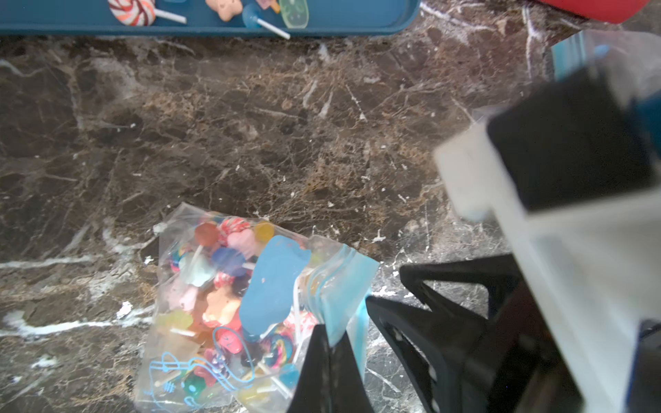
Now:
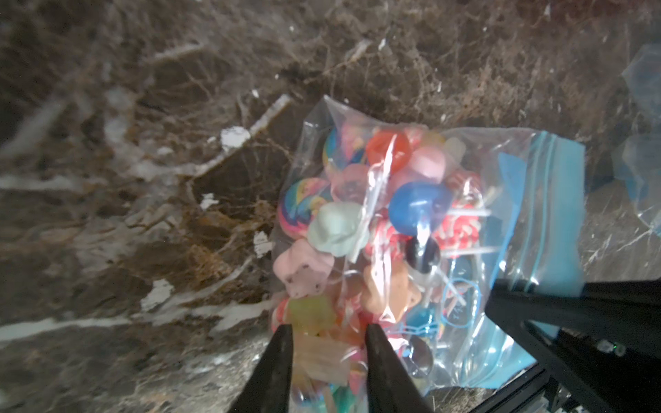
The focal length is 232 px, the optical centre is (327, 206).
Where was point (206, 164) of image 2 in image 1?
[147, 242]
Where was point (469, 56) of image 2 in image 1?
[302, 157]
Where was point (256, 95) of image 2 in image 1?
[169, 207]
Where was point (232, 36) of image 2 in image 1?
[156, 185]
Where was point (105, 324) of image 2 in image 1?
[101, 324]
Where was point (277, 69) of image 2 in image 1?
[179, 193]
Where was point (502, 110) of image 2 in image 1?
[344, 180]
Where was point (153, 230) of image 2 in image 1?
[123, 276]
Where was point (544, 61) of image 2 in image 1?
[373, 143]
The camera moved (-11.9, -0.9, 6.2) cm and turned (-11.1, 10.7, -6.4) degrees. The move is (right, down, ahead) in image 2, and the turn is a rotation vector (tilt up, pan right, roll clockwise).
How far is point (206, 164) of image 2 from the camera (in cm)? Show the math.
Match in image 1: (147, 242)
Lens distortion: small
Corrected for the turn = (147, 242) rotated by (11.1, -10.7, 6.4) degrees = (65, 172)
Disparity in x = 65 - 206 = -141 px
Pixels from centre = 65 - 327 = -262 px
Depth = (focal length * move right - pixels from centre * move ahead) / disparity = (232 * (-11.9) - (-262) * 6.2) / (-141) = (-2760.8 - (-1624.4)) / (-141) = -1136.4 / (-141) = 8.1 cm
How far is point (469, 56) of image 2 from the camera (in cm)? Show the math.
Match in image 1: (302, 157)
Lens distortion: small, but non-square pixels can throw off triangulation
Depth ~ 11.4 cm
